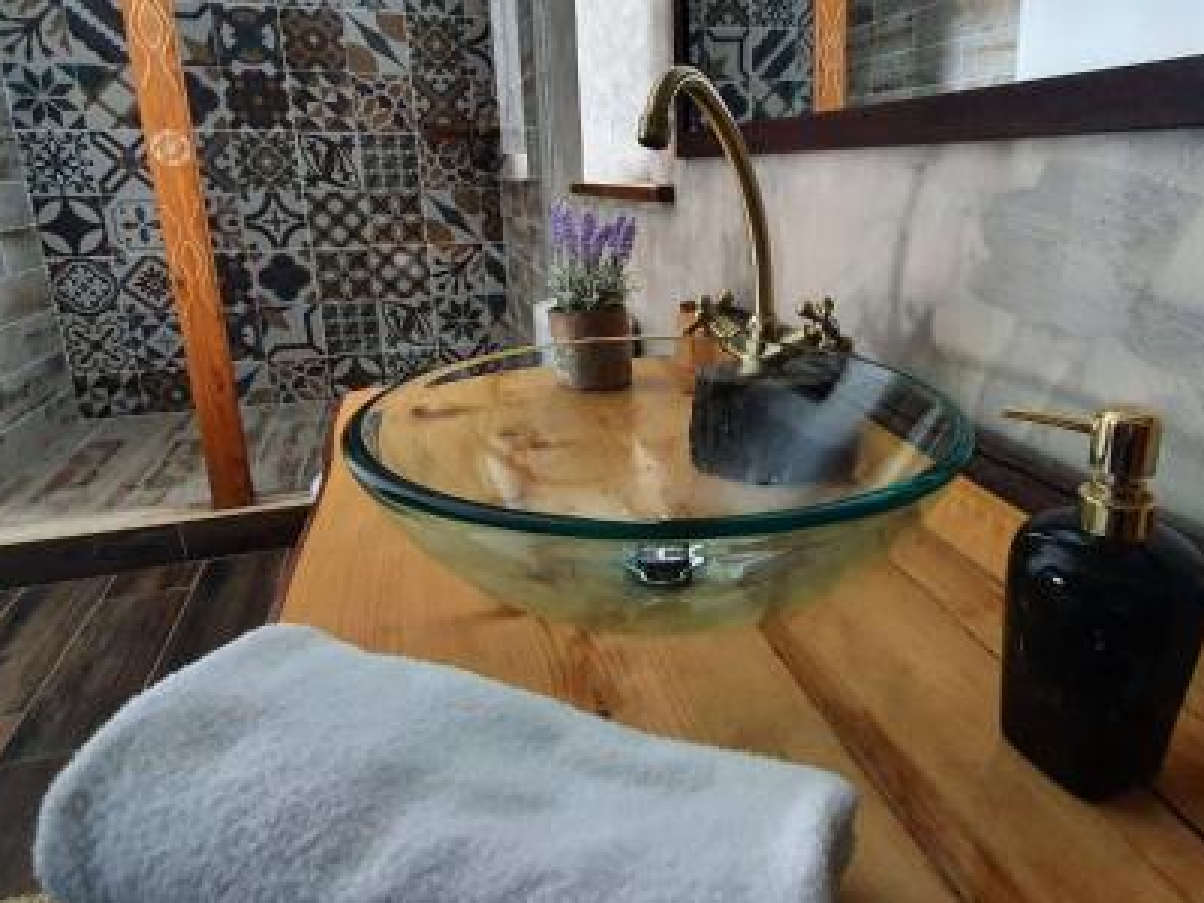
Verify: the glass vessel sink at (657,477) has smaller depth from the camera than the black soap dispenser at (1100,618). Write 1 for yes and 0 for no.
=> 0
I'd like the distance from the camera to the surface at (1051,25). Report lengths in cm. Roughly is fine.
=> 63 centimeters from the camera.
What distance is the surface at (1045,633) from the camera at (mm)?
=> 492 millimeters or so.
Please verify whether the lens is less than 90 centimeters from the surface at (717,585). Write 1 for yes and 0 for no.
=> 1
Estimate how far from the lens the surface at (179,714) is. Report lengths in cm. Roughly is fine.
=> 46 centimeters.
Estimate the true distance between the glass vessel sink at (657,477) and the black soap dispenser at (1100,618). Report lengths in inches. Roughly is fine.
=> Just about 14 inches.
